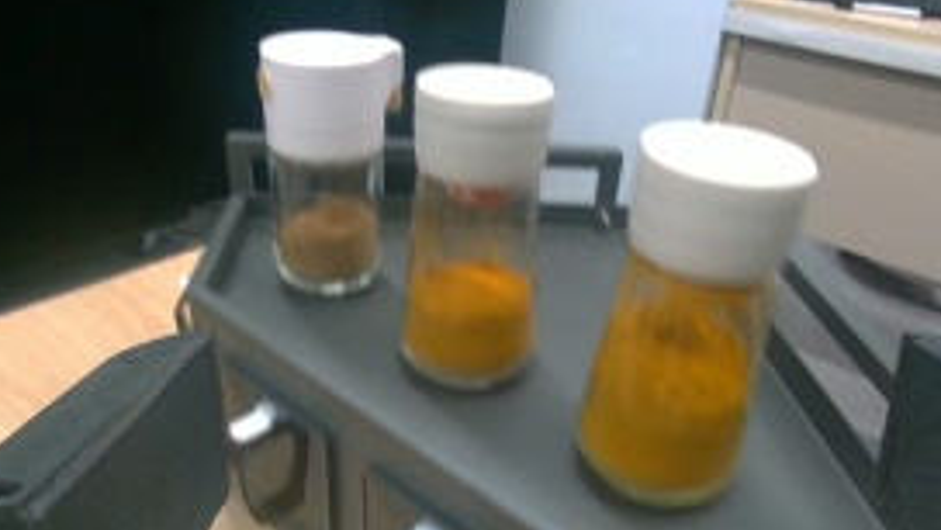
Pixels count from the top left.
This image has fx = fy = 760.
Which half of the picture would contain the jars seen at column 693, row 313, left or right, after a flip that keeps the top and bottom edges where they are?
left
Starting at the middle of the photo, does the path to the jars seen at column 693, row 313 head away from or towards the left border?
away from
